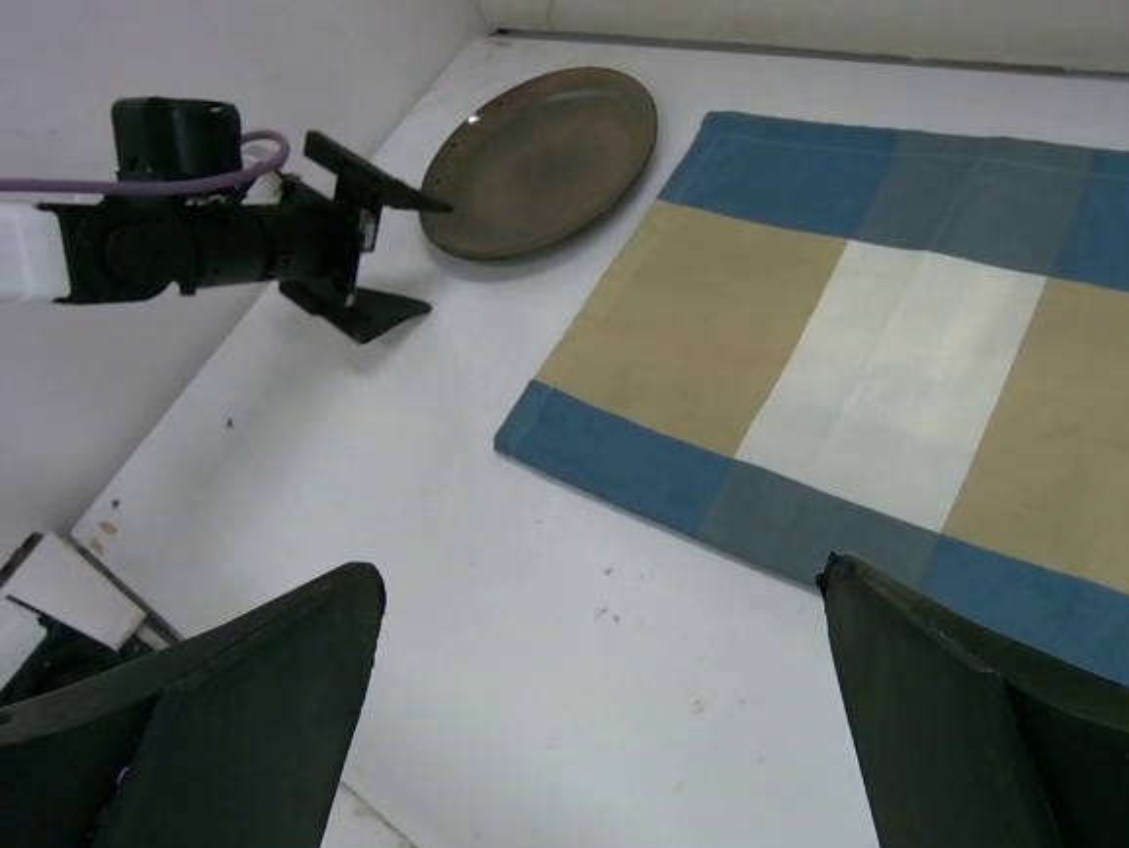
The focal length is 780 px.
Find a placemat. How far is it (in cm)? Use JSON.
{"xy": [948, 360], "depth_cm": 49.2}
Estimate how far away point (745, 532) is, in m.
0.485
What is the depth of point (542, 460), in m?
0.567
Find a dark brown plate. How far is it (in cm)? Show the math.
Location: (549, 155)
Opposite edges: (427, 234), (648, 93)
Apparent size = √((648 - 427)² + (234 - 93)²) = 262 px
Physical size ≈ 24.0 cm
Distance = focal length × physical size / apparent size = 780 × 24.0 / 262 = 71.5 cm
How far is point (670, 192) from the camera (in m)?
0.652
